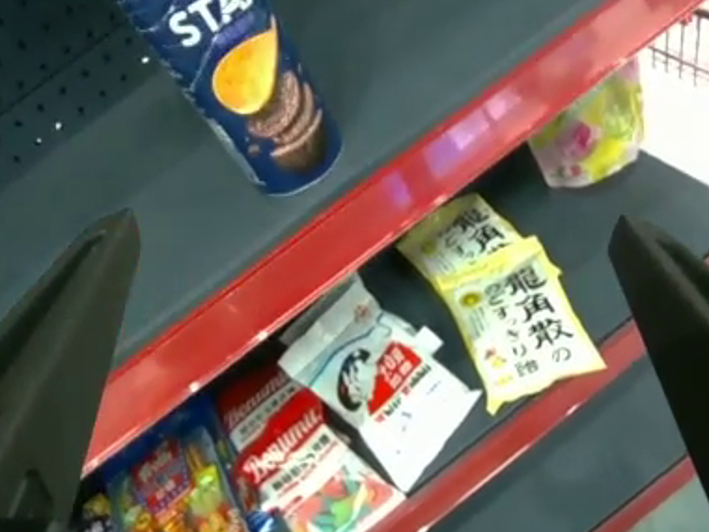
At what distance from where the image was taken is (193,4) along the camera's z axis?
28.8 cm

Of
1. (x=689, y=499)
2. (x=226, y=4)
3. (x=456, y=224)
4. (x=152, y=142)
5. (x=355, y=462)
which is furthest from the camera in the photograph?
(x=689, y=499)

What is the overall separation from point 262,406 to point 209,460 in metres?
0.090

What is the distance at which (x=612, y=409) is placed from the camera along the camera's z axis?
104.0 cm

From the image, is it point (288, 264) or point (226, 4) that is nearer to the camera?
point (226, 4)

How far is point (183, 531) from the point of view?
712 mm

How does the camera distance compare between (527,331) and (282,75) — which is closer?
(282,75)

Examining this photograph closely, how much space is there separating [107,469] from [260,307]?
55.4 centimetres

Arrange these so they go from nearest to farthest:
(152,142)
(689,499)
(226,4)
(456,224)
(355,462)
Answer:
(226,4), (152,142), (355,462), (456,224), (689,499)

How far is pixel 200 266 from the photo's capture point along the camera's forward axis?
0.376m

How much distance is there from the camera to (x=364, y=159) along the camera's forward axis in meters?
0.373

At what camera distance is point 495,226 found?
0.807m

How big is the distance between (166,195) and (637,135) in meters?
0.614

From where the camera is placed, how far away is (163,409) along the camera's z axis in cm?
36.9

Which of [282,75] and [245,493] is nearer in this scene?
[282,75]

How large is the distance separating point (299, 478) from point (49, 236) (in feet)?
1.264

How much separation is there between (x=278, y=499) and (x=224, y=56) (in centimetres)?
53.3

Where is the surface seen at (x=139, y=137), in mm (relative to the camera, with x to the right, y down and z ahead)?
(-180, -107, 508)

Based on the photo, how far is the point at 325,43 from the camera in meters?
0.469

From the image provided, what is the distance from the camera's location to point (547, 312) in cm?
70.9

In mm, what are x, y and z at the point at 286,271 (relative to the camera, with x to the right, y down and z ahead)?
(-41, 4, 367)

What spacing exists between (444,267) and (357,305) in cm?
12.5

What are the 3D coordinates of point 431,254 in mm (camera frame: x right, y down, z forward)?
(101, -13, 820)
